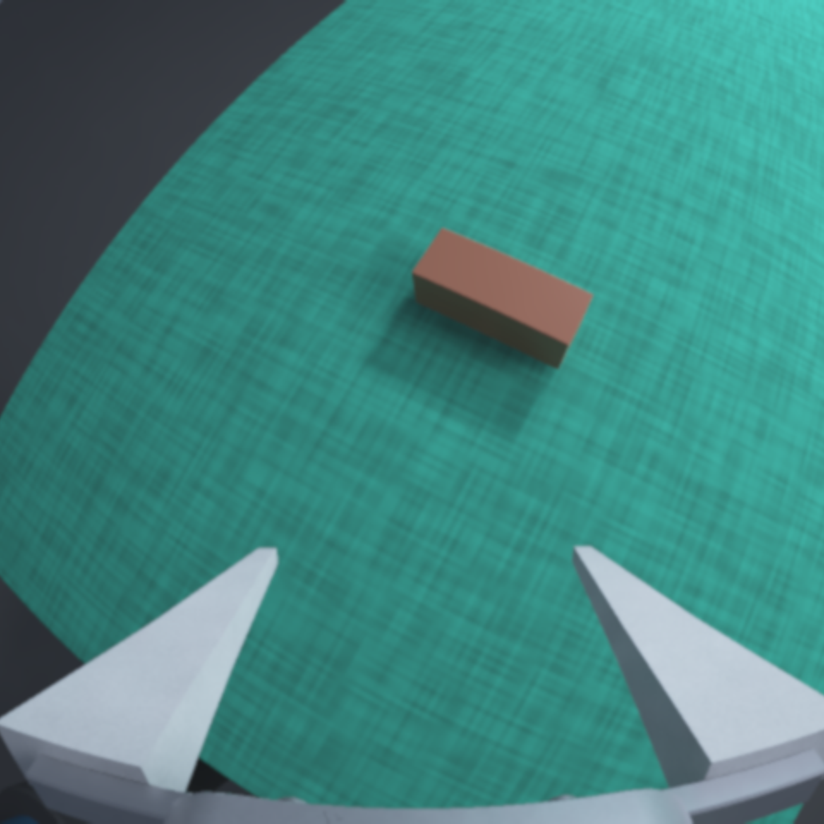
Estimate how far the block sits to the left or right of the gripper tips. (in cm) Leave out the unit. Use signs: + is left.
-4
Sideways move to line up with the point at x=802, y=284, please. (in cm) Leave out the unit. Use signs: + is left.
-29
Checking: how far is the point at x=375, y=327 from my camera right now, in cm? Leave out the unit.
35
